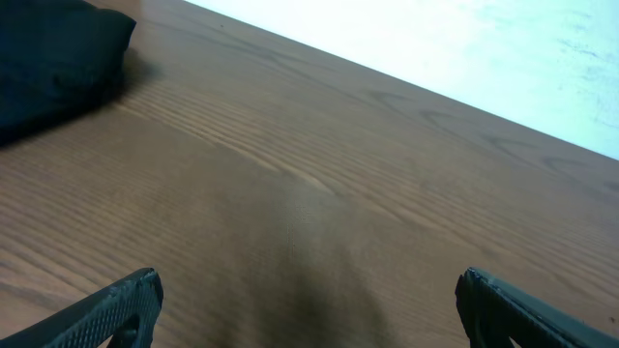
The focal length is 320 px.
Prompt: Tell me whether the black fabric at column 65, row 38 sits left of the fingers.
Response: Yes

Prompt: As seen by the hand camera, should the hand move up or down to line up on the black fabric?
Response: Up

Prompt: please estimate depth for the black fabric
Response: ~0.294 meters

